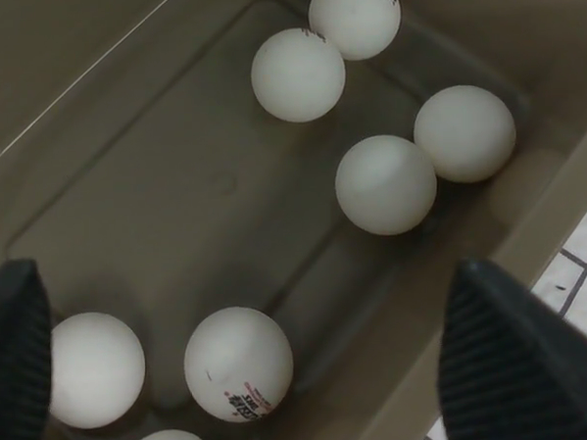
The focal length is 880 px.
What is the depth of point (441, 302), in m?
0.30
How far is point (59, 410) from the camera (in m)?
0.33
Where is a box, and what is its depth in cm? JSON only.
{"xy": [21, 121], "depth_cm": 39.3}
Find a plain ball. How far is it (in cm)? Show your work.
Pixel: (464, 122)
Opposite edges: (439, 92), (494, 173)
Size in the image = sqrt((494 - 439)^2 + (173 - 92)^2) = 98 px
True size: about 4.1 cm
Distance from the camera = focal length * true size / size in the image = 880 * 4.1 / 98 = 36.8 cm
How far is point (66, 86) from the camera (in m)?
0.40
